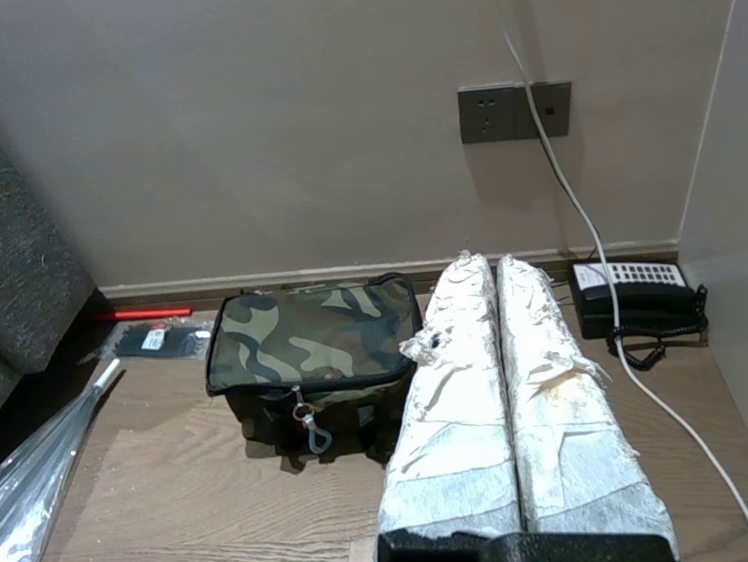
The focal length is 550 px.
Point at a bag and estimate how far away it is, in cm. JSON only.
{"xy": [310, 371], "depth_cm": 76.9}
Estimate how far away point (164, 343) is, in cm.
105.7
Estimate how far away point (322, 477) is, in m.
0.827
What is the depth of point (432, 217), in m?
0.989
